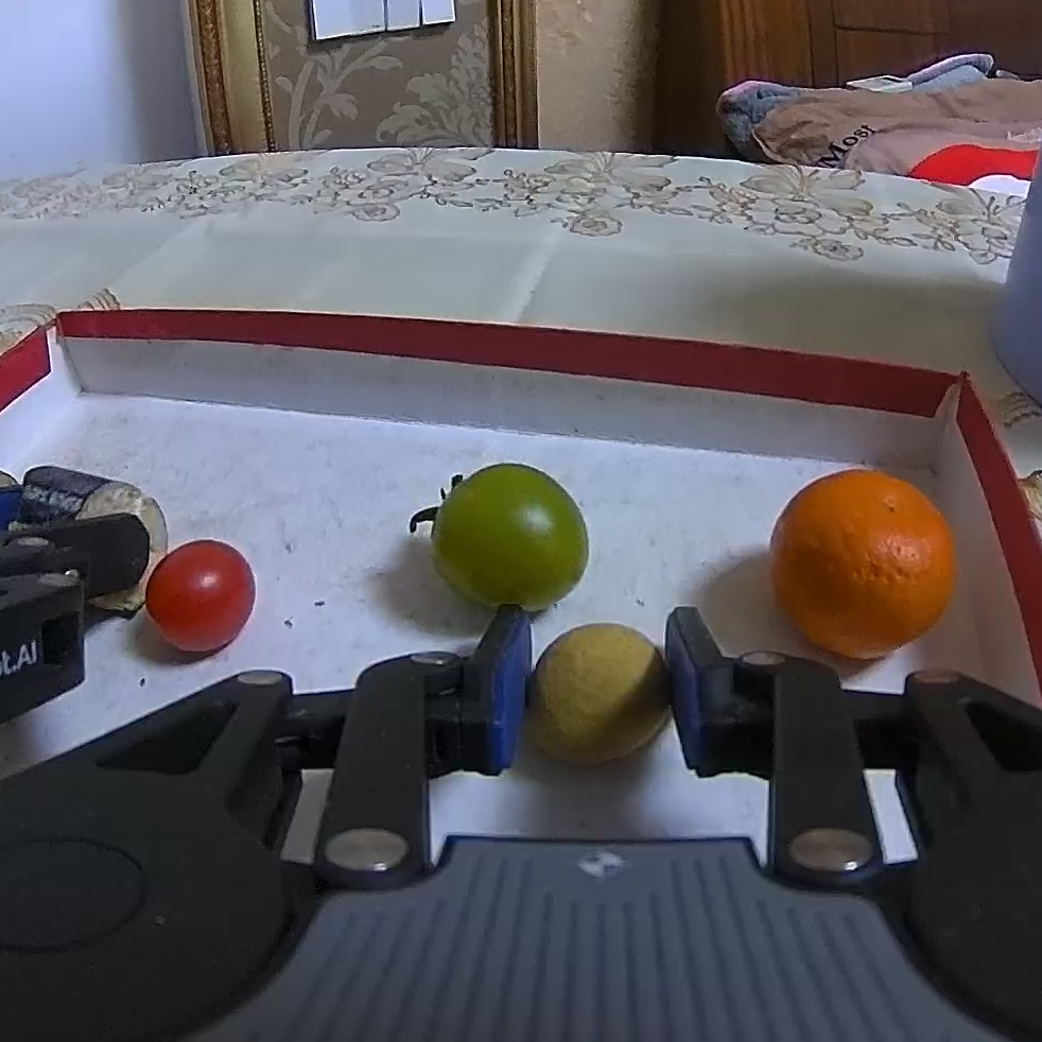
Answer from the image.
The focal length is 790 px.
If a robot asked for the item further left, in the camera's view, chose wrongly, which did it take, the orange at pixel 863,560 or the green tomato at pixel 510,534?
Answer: the orange
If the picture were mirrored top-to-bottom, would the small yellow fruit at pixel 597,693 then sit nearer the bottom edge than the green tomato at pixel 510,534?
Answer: no
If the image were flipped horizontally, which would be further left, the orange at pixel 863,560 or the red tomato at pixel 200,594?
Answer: the orange
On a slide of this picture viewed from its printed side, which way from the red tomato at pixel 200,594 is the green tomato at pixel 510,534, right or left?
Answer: right
